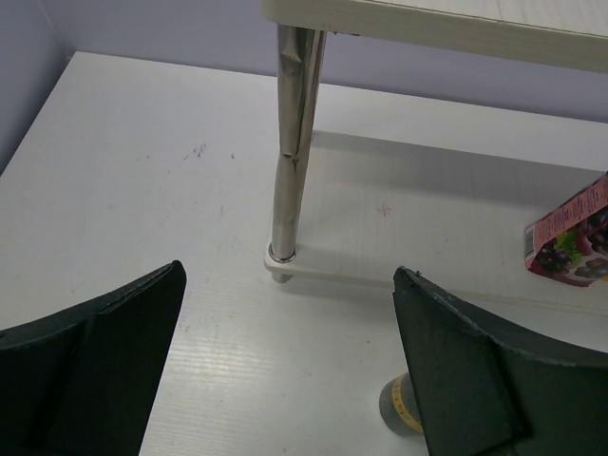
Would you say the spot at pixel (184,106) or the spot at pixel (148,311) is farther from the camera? The spot at pixel (184,106), it's more distant.
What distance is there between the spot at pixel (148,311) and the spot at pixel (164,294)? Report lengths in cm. They're about 1.3 cm apart.
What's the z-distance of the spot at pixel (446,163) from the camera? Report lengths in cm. Approximately 47.4 cm.
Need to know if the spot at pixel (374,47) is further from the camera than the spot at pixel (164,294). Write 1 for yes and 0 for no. 1
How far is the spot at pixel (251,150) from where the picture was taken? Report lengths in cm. It's roughly 54.0 cm from the lens.
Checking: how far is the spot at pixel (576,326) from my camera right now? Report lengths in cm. Close to 45.4 cm.
